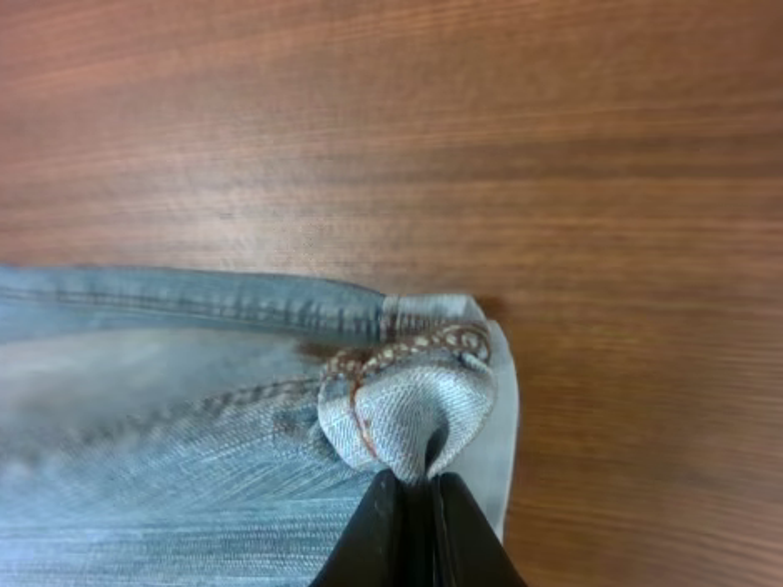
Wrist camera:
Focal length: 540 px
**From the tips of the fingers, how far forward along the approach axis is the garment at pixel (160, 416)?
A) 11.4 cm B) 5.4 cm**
A

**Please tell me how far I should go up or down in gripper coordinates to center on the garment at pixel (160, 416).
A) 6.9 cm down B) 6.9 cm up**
A

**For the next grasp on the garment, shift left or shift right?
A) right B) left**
B

